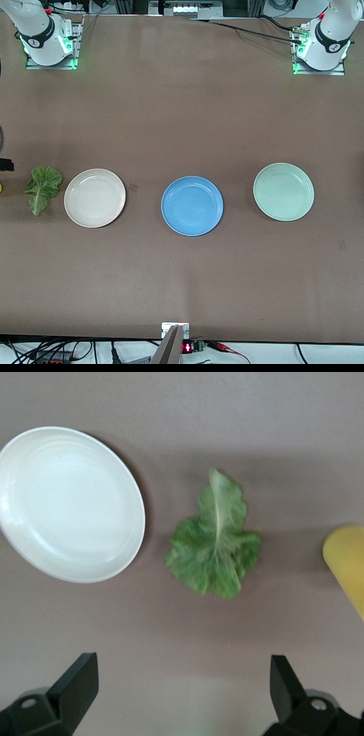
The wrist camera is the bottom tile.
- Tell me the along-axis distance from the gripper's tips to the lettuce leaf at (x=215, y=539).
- about 21.6 centimeters
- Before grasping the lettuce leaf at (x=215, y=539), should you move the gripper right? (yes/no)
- yes
